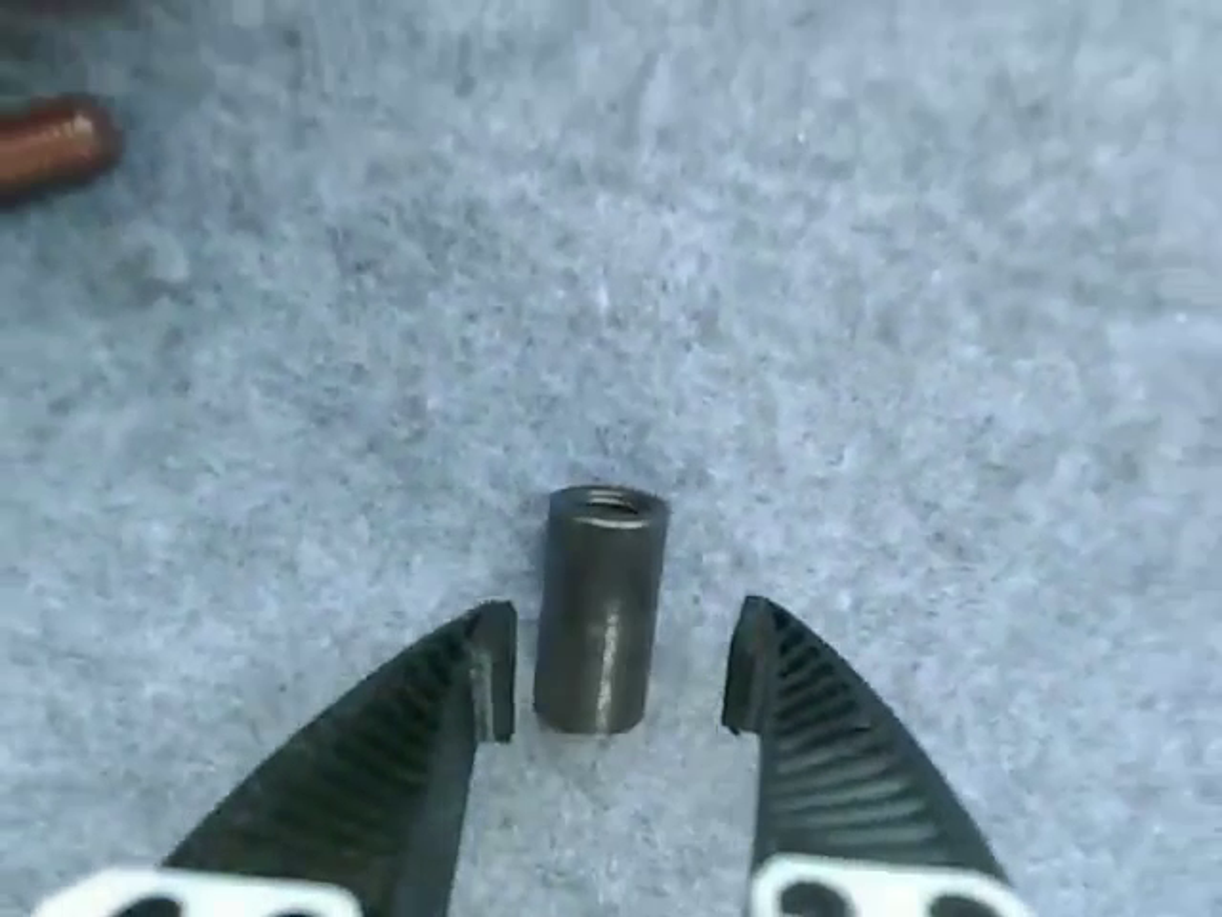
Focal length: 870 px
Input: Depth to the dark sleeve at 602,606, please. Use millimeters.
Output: Approx. 116 millimeters
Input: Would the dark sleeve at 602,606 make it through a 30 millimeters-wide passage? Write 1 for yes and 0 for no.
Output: 1
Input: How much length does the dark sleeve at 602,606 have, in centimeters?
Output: Approx. 3.5 centimeters
